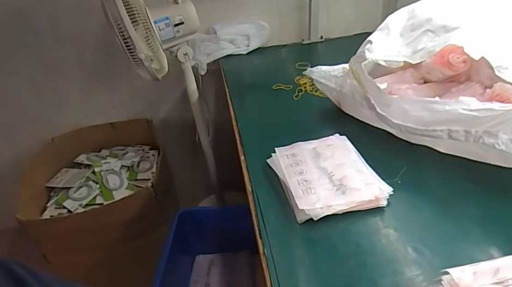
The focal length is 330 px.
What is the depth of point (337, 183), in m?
0.606
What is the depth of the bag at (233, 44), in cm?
122.2
